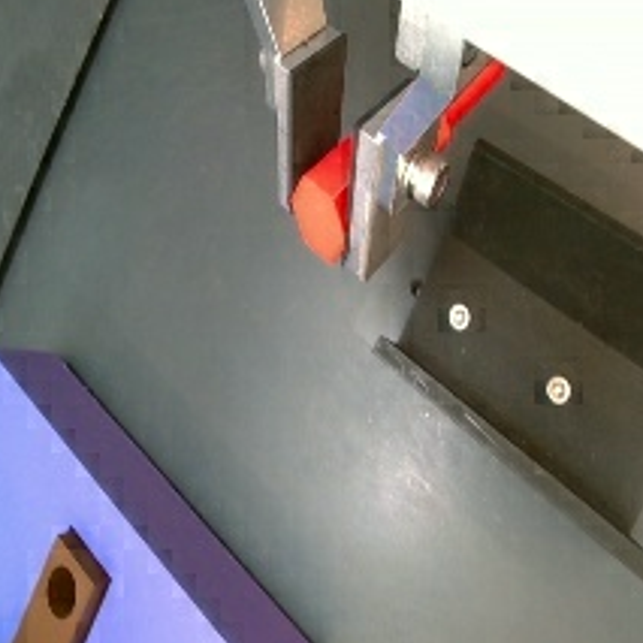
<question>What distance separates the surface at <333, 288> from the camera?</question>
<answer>Its depth is about 26.8 centimetres.</answer>
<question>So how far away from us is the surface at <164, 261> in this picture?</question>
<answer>30.5 centimetres, roughly.</answer>
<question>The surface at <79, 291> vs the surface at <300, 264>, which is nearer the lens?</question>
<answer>The surface at <300, 264> is in front.</answer>
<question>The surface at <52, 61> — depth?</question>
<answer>The camera is 32.4 centimetres from the surface at <52, 61>.</answer>
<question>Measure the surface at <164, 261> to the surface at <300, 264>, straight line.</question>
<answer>approx 9.5 centimetres</answer>
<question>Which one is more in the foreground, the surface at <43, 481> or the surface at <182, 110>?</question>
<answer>It's the surface at <43, 481>.</answer>
